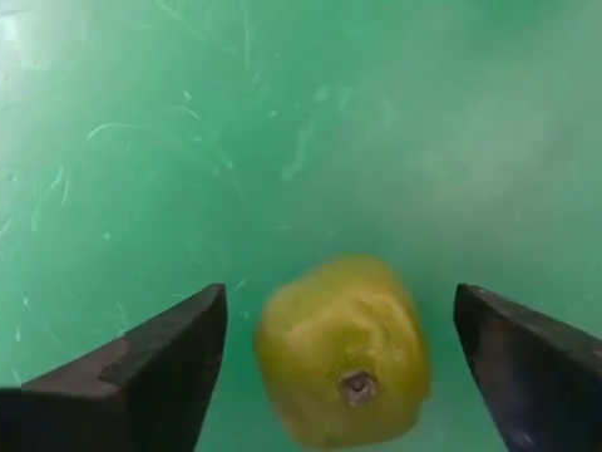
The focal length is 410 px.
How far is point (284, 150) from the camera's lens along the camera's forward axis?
13.6cm

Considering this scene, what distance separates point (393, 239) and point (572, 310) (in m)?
0.059

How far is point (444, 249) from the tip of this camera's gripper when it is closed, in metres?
0.041

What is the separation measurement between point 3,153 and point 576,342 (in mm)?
177

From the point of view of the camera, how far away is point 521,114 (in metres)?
0.132

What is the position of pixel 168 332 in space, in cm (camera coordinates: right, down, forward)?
(-2.5, 2.0, 7.6)

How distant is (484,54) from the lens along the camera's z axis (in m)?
0.135

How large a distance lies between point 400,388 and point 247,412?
0.057m

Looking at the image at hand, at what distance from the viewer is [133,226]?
0.449ft

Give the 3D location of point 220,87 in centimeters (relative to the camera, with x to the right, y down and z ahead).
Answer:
(-2.8, -4.8, 14.1)

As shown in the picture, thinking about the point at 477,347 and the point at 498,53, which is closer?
the point at 477,347

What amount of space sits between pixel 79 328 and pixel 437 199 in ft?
0.409

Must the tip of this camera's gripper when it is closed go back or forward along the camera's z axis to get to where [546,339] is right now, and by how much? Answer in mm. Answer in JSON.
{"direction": "back", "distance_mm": 37}

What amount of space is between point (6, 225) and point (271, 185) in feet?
0.306

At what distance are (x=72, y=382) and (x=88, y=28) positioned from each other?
0.137 metres

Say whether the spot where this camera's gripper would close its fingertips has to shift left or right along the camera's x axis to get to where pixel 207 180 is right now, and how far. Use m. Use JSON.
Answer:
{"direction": "left", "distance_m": 0.043}

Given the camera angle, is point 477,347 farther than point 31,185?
No

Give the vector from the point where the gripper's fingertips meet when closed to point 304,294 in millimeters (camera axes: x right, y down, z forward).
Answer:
(-11, -3, -6)

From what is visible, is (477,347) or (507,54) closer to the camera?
(477,347)

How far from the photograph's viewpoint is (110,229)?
13.7 cm

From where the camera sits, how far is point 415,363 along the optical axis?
93 millimetres

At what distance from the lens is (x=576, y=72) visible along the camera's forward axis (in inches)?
5.20

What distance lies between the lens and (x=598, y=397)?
0.060 metres

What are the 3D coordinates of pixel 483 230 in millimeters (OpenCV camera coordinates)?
(58, 1, 128)

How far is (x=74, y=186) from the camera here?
140 mm
